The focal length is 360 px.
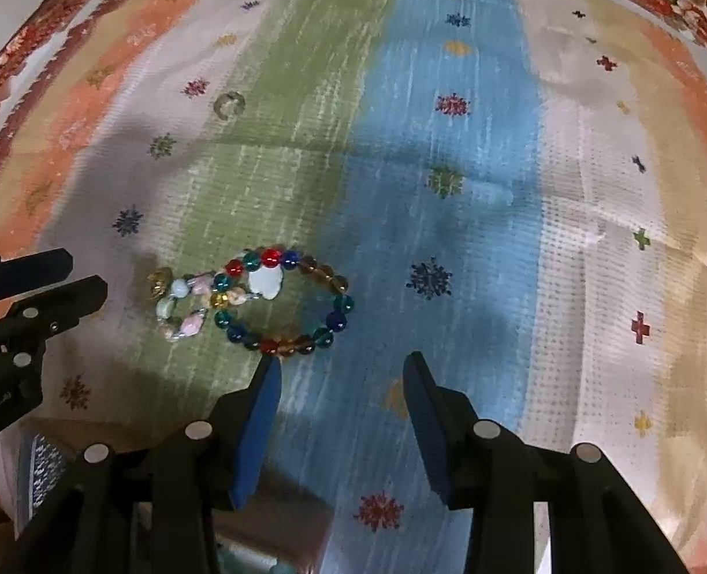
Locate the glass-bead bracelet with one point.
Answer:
(286, 308)

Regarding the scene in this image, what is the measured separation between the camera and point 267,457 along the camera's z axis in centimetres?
15.9

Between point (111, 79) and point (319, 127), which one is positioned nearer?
point (319, 127)

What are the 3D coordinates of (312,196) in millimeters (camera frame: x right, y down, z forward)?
(-23, -50, 193)

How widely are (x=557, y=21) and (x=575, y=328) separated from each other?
1.022 ft

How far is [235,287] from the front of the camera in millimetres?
180

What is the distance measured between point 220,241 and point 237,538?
5.98 inches

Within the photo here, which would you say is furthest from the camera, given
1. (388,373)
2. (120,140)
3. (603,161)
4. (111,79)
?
(111,79)

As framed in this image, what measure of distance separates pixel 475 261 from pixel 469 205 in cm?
3.3

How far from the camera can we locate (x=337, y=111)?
20.8 cm

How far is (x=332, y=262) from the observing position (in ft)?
0.600

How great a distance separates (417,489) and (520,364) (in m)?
0.080

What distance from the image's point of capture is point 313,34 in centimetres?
23.3

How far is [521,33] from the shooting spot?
22.8 centimetres

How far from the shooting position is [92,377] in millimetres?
169

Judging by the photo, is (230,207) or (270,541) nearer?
(270,541)

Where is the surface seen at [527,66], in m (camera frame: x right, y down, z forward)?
(0.137, -0.170, 0.213)

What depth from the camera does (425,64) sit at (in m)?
0.215
